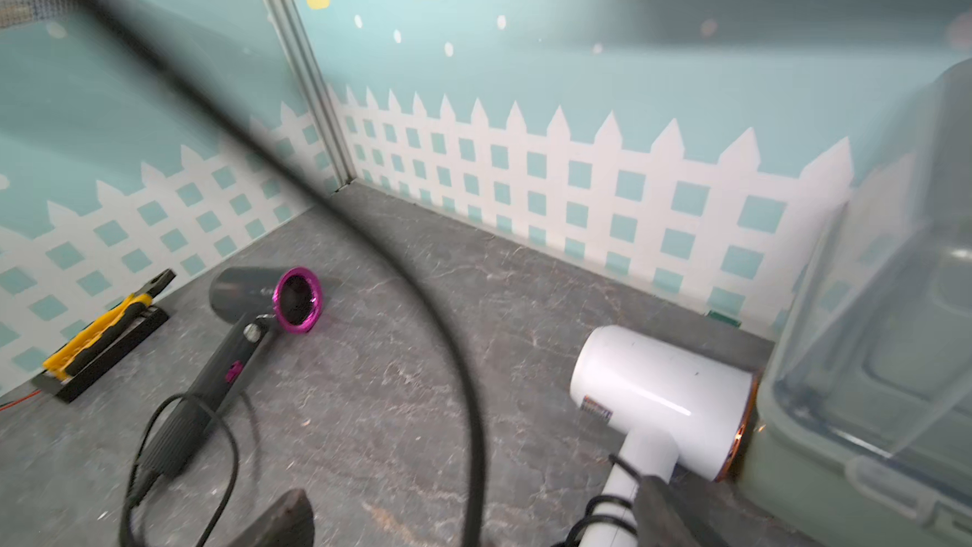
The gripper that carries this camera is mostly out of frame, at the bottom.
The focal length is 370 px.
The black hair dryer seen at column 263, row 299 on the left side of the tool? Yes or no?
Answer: yes
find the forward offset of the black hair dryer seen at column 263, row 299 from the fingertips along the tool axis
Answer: 12.3 in
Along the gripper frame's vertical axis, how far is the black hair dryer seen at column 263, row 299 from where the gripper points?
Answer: 3.6 in down
